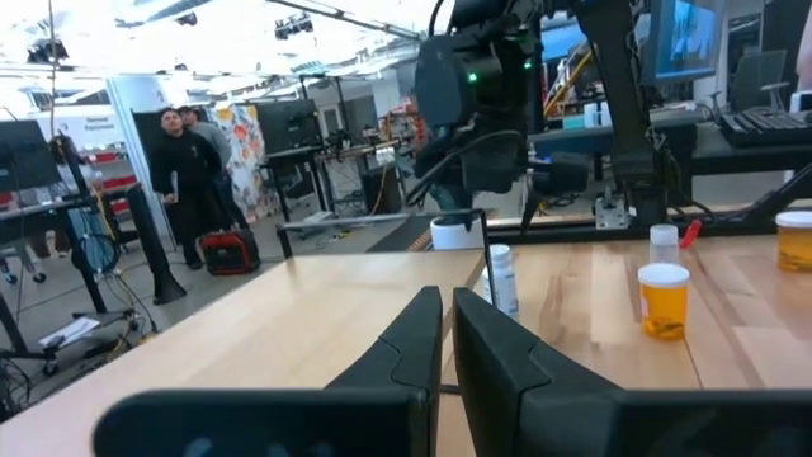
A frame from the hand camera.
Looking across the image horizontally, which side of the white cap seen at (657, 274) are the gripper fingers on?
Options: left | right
left

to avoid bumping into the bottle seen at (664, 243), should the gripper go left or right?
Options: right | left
left

